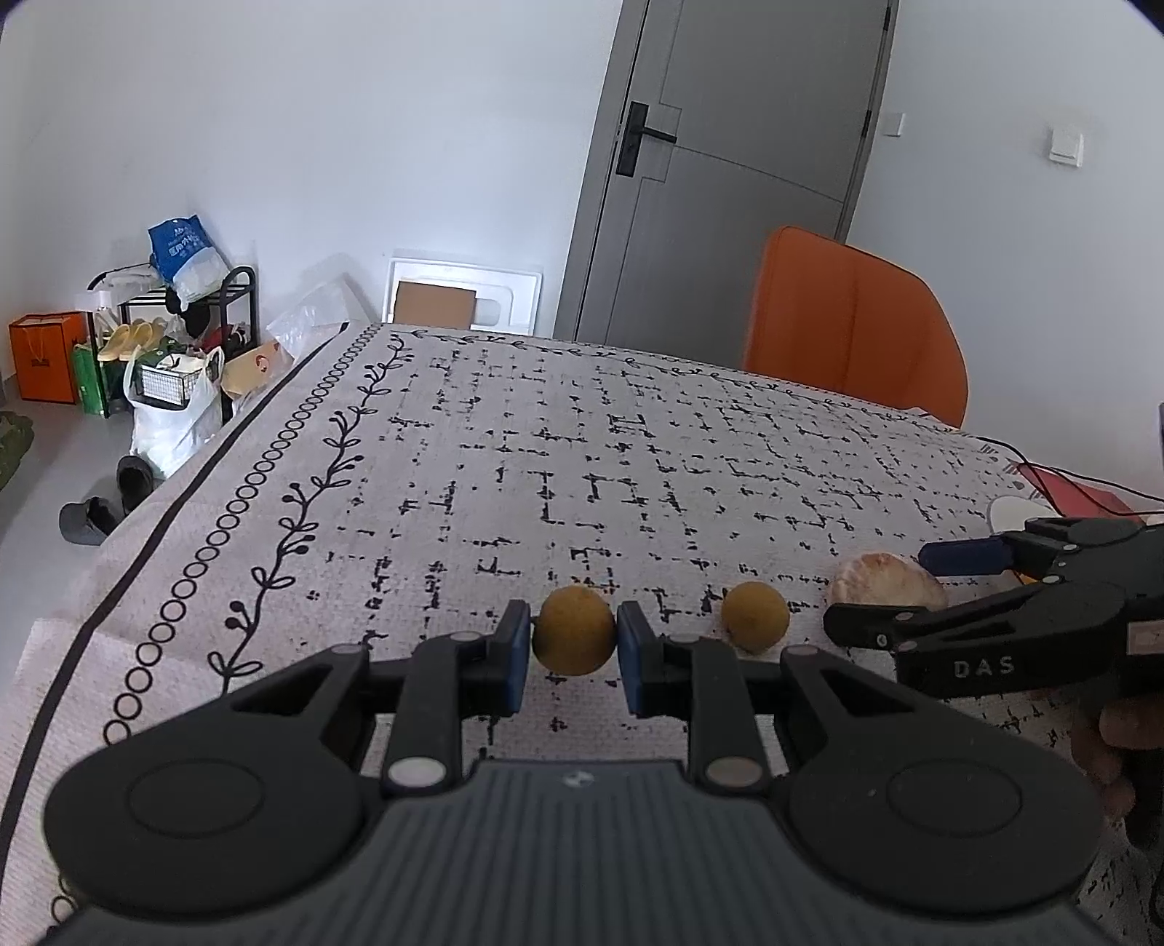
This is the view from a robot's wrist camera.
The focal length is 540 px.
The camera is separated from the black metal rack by 54 inches.
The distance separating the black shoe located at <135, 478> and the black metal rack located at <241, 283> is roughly 27 inches.
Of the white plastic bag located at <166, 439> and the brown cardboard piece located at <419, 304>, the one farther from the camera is the brown cardboard piece.
